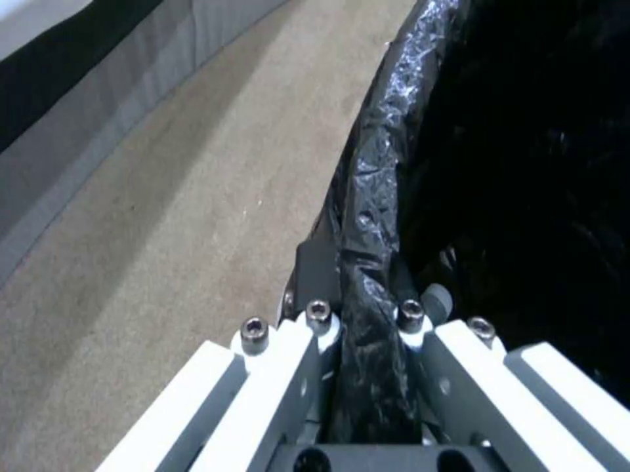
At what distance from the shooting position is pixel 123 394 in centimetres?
41.5

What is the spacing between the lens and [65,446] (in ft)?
1.255

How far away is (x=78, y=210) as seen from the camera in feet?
1.690

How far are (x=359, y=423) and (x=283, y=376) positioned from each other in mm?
27

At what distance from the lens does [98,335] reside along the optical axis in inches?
17.35

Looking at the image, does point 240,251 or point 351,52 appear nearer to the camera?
point 240,251

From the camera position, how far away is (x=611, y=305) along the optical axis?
201mm

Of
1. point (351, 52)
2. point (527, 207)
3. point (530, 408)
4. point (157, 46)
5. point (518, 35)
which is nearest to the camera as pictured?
point (530, 408)

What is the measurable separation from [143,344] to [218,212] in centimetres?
19.5

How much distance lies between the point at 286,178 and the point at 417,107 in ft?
1.636

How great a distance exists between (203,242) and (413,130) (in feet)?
1.521

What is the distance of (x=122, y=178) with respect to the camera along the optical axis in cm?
55.2

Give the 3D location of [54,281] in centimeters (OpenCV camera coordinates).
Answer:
(-37.9, 5.2, 46.3)

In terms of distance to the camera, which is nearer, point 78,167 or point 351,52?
point 78,167

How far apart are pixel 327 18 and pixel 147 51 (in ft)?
1.612

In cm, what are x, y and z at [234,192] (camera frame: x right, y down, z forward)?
(-14.4, -5.6, 57.6)

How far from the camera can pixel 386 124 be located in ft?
0.377

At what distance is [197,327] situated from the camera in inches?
18.33

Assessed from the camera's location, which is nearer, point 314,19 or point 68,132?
point 68,132

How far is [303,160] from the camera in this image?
2.076 feet

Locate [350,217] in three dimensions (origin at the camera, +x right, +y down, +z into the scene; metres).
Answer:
(0.012, -0.004, 0.104)

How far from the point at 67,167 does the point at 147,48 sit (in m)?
0.200

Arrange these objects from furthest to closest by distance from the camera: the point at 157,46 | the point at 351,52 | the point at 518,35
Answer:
the point at 351,52, the point at 157,46, the point at 518,35
